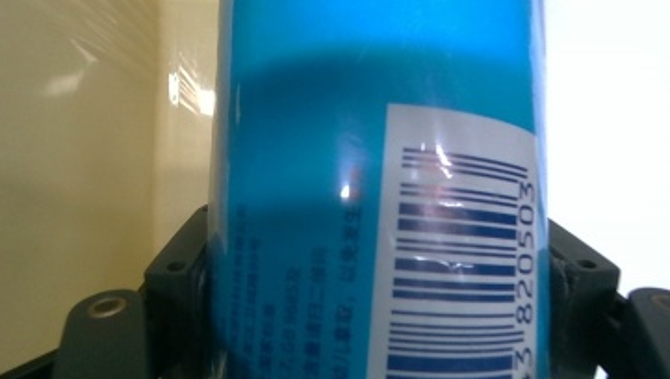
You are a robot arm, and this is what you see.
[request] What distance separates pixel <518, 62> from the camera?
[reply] about 6.6 cm
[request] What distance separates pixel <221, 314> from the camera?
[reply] about 6.7 cm
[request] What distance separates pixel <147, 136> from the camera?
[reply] about 23.5 cm
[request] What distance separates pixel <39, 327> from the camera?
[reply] about 12.7 cm
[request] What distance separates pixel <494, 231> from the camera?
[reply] about 6.2 cm
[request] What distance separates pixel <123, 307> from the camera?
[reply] about 6.5 cm
